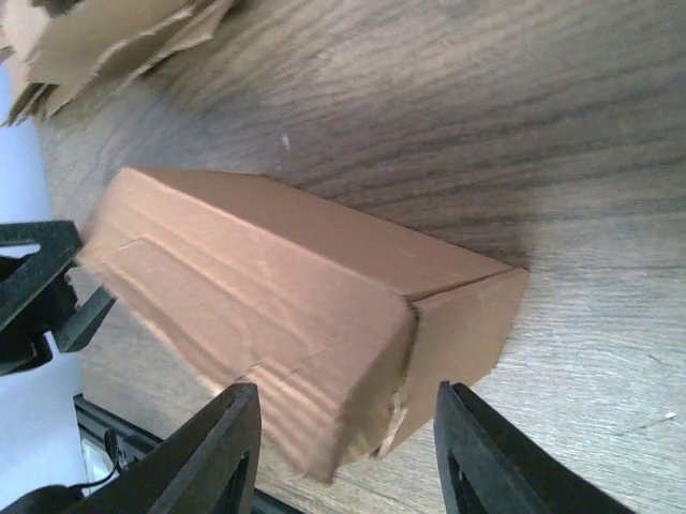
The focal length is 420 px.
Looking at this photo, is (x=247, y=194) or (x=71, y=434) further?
(x=71, y=434)

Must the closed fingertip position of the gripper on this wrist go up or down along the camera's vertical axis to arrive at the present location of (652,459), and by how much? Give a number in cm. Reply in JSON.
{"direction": "down", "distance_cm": 4.3}

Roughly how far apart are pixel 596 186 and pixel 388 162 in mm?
95

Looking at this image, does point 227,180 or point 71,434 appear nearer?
point 227,180

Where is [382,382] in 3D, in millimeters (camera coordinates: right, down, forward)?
(11, 33, 110)

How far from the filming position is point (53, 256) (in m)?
0.193

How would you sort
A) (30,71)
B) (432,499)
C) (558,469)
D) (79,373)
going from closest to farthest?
(558,469) < (432,499) < (30,71) < (79,373)

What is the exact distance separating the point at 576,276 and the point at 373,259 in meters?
0.087

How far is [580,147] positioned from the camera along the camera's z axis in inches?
6.21

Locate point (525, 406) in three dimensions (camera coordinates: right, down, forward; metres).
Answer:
(0.083, 0.067, 0.186)

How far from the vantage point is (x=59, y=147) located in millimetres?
532

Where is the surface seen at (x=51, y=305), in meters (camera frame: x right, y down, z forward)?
(-0.173, 0.029, 0.247)

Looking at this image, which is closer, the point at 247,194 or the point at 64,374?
the point at 247,194

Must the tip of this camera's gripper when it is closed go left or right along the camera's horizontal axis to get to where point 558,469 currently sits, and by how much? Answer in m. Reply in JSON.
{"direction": "right", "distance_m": 0.028}

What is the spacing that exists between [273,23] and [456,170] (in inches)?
6.03

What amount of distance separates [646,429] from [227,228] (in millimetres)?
175

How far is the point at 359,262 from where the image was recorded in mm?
133

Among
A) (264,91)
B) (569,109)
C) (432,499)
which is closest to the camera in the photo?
(569,109)

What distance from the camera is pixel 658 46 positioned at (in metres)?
0.139

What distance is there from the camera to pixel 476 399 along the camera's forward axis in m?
0.080

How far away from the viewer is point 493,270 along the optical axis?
0.164m

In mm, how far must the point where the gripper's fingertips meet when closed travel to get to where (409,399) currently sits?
36

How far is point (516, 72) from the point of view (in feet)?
0.554

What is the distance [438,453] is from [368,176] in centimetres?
15.8

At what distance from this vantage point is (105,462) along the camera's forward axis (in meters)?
0.582

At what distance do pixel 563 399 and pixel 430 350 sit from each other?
0.303 ft

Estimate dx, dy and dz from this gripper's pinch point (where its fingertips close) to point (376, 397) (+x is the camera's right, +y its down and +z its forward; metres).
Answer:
(0.008, 0.003, 0.015)
